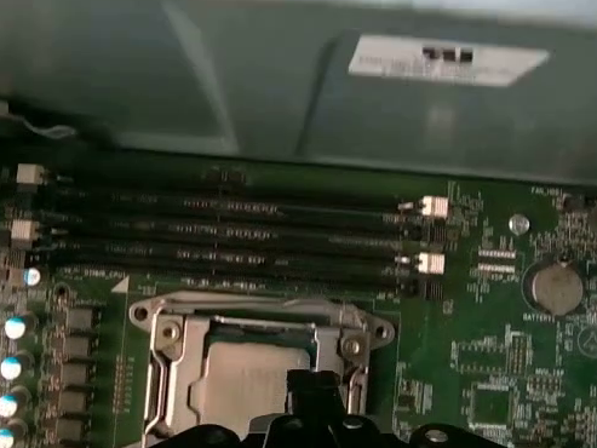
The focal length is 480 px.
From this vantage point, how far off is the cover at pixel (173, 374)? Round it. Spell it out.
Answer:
seven inches
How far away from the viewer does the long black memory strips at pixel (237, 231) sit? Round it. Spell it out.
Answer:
seven inches
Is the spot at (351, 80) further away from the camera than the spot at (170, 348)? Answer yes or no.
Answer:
no
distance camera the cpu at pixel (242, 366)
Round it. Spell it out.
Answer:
seven inches
